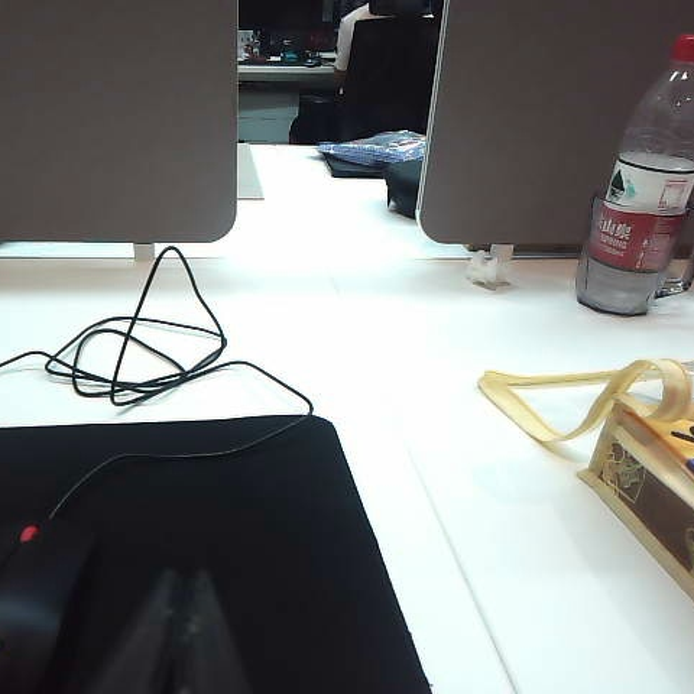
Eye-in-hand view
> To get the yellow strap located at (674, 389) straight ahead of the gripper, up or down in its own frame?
down
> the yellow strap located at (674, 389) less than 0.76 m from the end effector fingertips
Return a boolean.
true
